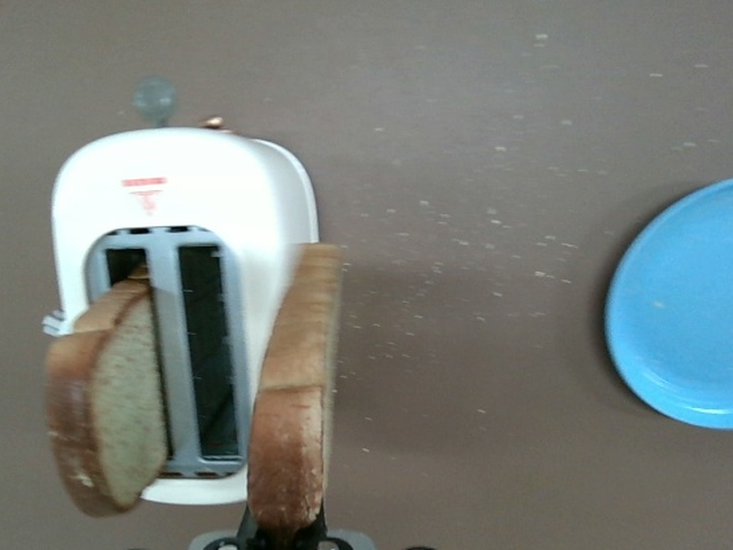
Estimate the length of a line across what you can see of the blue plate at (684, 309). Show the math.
Real span: about 17.2 cm
Edges: (673, 204), (673, 418)
Span in pixels = 418 - 204 = 214 px
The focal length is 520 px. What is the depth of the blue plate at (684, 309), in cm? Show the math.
Distance = focal length * real span / span in pixels = 520 * 17.2 / 214 = 41.8 cm
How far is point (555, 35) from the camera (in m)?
0.376
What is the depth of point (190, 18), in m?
0.395
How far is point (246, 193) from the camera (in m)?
0.266
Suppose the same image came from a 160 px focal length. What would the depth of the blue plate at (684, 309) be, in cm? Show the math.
Distance = focal length * real span / span in pixels = 160 * 17.2 / 214 = 12.9 cm
